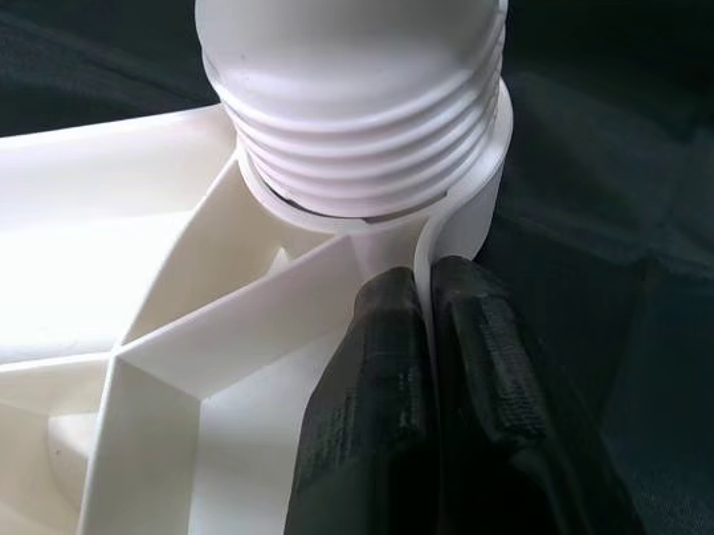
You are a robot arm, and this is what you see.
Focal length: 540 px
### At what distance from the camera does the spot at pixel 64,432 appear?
15.7 cm

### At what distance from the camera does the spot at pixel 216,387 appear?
14.1 cm

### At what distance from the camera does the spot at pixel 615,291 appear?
13.7 cm

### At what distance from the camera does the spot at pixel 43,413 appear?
15.7 cm

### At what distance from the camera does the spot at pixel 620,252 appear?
14.2 cm

